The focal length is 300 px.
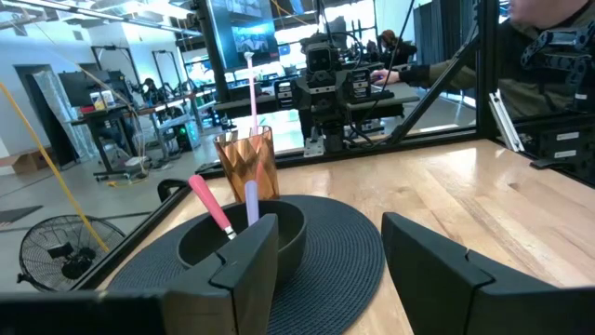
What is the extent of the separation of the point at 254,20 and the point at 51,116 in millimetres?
5000

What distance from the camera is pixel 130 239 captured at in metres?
0.51

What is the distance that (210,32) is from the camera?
107.7 cm

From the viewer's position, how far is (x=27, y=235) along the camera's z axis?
1.47 meters

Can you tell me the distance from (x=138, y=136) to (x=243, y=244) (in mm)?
4905

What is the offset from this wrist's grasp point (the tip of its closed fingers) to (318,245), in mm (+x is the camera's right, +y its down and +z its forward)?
(15, 82, 302)

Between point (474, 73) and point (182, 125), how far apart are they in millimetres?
4777

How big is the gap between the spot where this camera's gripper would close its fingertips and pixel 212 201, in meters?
0.30

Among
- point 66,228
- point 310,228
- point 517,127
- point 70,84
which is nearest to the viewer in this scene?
point 310,228

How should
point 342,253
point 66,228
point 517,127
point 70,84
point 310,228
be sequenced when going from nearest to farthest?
point 342,253 < point 310,228 < point 517,127 < point 66,228 < point 70,84

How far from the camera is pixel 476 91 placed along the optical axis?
681 mm

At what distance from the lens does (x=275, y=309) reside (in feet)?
1.03

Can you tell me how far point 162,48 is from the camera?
5.07 metres

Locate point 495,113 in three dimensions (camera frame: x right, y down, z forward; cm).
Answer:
(43.0, -12.7, 65.4)

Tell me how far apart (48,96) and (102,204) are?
8.192ft

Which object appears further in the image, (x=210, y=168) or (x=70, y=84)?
(x=70, y=84)

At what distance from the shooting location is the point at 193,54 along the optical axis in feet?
16.61

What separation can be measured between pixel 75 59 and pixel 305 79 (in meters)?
5.90

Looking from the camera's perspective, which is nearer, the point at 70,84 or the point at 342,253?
the point at 342,253

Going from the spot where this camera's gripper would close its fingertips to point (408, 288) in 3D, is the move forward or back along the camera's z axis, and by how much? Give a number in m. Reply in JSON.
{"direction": "back", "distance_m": 0.024}

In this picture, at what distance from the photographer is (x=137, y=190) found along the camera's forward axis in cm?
355.7

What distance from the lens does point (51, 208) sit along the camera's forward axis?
3423 millimetres

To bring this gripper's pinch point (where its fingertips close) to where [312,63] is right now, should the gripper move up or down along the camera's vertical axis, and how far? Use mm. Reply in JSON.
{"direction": "up", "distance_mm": 222}

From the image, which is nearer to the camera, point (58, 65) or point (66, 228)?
point (66, 228)

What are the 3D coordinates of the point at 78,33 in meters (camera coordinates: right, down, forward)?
(-3.619, -2.251, 4.868)

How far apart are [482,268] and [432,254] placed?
1.1 cm

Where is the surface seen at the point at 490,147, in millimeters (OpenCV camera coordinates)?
(407, -50, 638)
